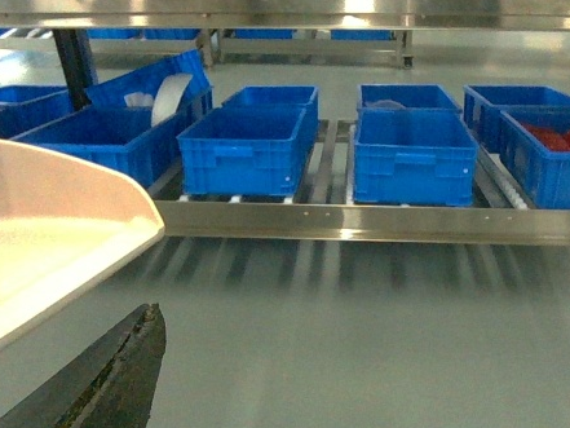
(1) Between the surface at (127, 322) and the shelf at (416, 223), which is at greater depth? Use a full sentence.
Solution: When the surface at (127, 322) and the shelf at (416, 223) are compared by camera distance, the farther is the shelf at (416, 223).
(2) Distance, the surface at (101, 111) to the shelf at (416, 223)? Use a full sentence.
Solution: A string stretched from the surface at (101, 111) to the shelf at (416, 223) would measure 3.8 feet.
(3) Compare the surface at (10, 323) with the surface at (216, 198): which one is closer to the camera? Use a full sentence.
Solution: Measured from the camera, the closer of the surface at (10, 323) and the surface at (216, 198) is the surface at (10, 323).
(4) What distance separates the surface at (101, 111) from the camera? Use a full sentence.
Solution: The surface at (101, 111) appears at a camera distance of 6.1 feet.
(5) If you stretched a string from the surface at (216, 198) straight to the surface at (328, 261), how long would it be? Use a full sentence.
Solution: The distance of the surface at (216, 198) from the surface at (328, 261) is about 1.6 feet.
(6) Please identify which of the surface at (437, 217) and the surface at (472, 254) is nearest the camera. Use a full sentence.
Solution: Comparing how far the surface at (437, 217) and the surface at (472, 254) are from the camera, the nearer is the surface at (437, 217).
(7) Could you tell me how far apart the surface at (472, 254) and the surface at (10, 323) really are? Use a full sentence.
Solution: The surface at (472, 254) and the surface at (10, 323) are 5.6 feet apart.
